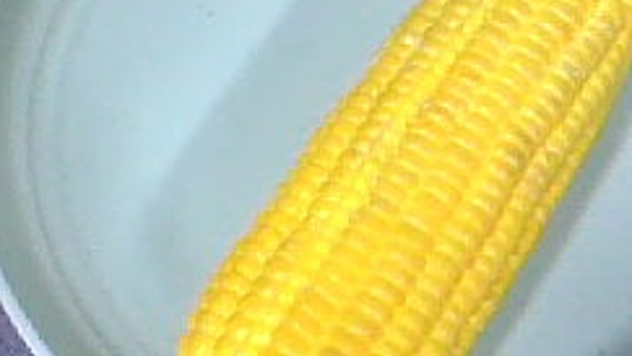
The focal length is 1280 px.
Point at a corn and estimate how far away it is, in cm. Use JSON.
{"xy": [347, 307], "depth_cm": 24.2}
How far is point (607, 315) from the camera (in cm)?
28.4
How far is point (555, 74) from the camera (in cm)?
26.0
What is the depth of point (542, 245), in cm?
29.2
